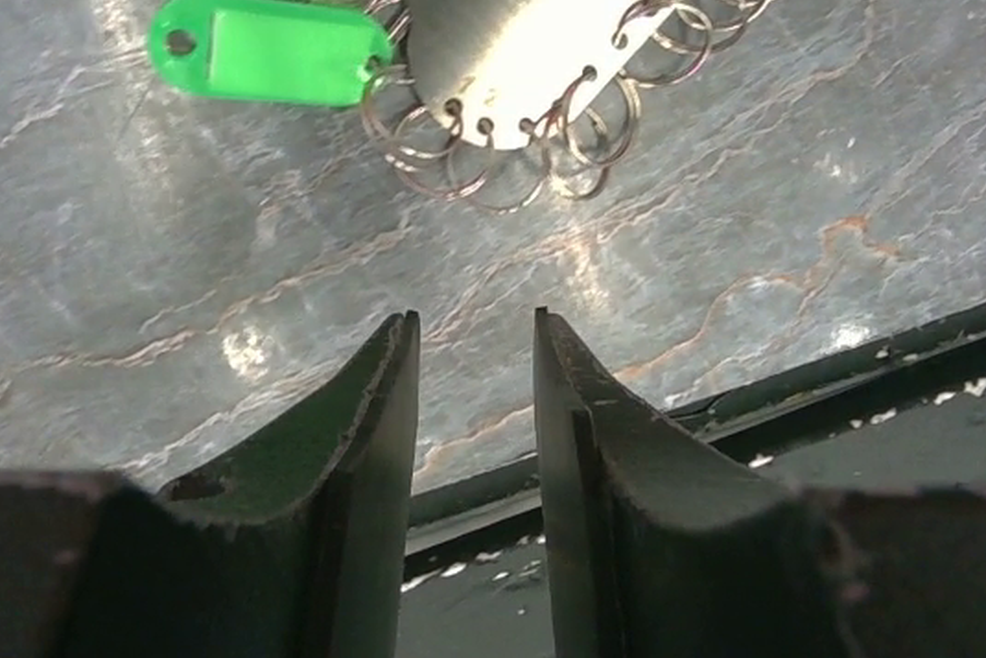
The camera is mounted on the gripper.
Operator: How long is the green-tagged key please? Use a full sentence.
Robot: Physically, the green-tagged key is about 4.4 centimetres in length.
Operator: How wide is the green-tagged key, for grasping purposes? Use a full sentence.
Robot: The green-tagged key is roughly 2.0 centimetres across.
